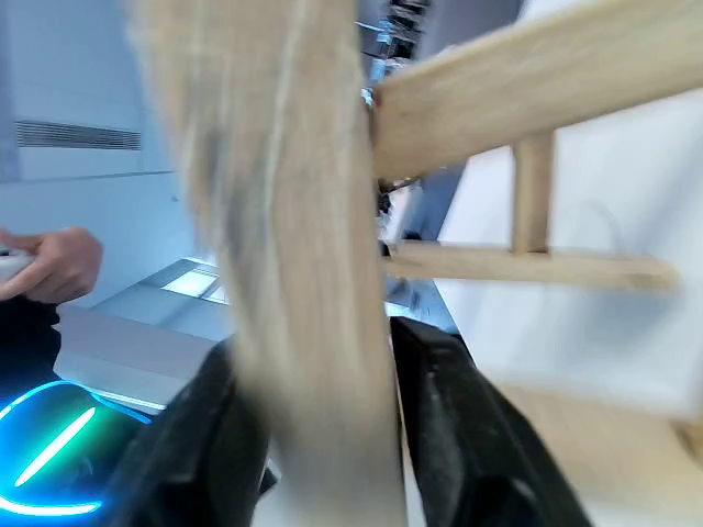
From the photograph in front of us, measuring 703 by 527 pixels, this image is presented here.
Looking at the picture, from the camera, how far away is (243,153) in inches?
2.43

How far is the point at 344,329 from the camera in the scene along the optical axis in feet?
0.213

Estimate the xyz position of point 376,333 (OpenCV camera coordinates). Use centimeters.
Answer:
(0.6, 0.9, 6.6)

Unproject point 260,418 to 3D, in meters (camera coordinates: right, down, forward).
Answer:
(-0.018, 0.027, 0.070)

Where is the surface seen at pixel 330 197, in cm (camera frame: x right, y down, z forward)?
(-0.3, -1.7, 6.3)

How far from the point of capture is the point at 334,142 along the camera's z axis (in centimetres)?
6.3

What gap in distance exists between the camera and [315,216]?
63mm

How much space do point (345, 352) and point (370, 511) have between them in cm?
4.0

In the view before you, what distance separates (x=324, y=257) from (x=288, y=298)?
1.0cm

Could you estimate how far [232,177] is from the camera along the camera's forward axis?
0.063 m

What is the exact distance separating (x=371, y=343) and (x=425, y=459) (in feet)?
0.080

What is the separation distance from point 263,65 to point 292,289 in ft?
0.134

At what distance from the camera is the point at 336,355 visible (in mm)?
66

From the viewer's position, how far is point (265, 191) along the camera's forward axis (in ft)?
0.204

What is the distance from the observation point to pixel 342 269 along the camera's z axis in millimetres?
64

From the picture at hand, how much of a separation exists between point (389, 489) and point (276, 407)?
0.032 metres

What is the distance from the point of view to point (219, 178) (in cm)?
6.3
